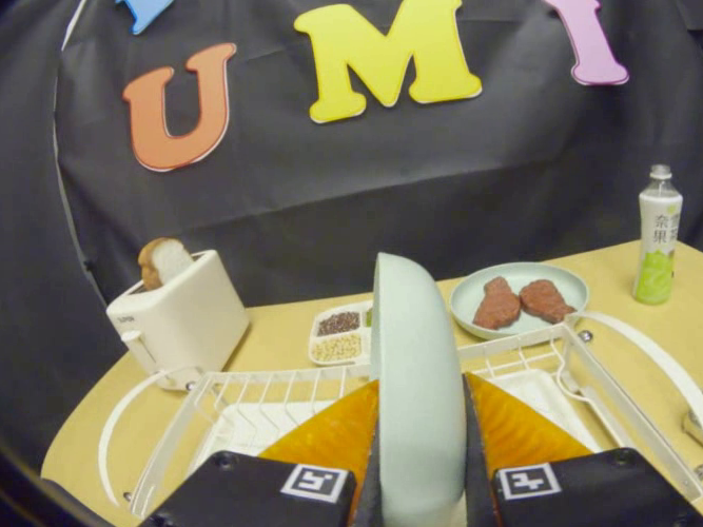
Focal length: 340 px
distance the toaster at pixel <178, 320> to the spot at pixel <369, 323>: 283 mm.
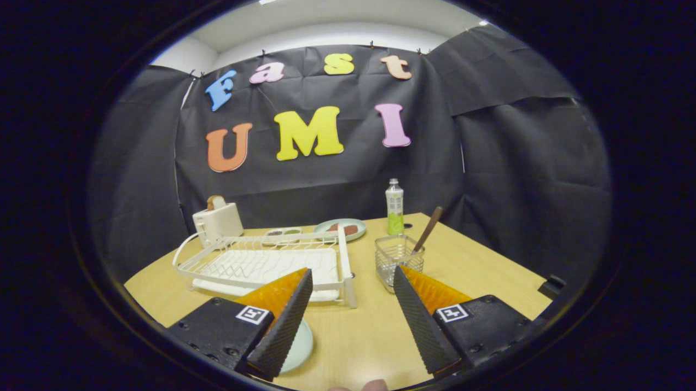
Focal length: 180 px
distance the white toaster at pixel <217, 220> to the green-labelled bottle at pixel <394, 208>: 643 mm.
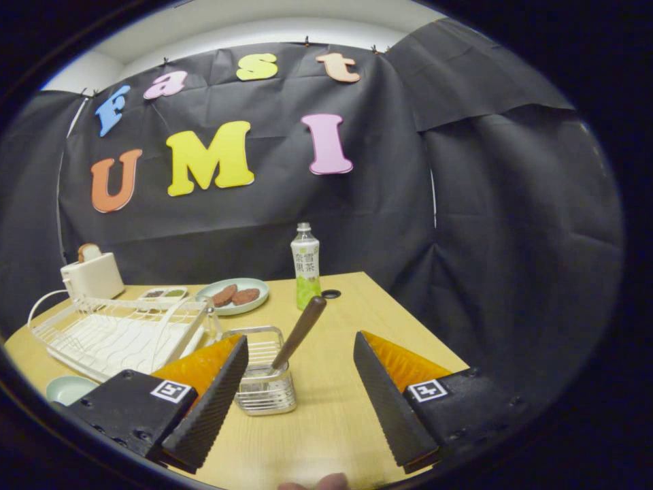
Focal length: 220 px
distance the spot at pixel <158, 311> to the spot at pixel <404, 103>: 1290 mm.
